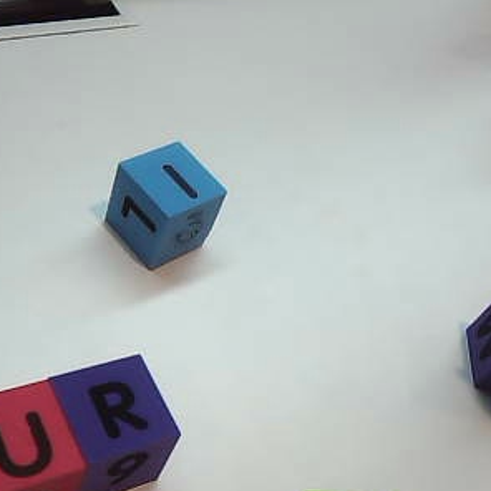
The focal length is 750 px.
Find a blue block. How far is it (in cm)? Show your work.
Position in the image: (166, 199)
Edges: (122, 161), (201, 243)
Apparent size = sqrt((201 - 122)^2 + (243 - 161)^2) = 114 px
Real size: about 7.7 cm
Distance = focal length * real size / apparent size = 750 * 7.7 / 114 = 50.7 cm
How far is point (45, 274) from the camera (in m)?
0.47
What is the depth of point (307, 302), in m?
0.51
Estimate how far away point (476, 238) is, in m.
0.60
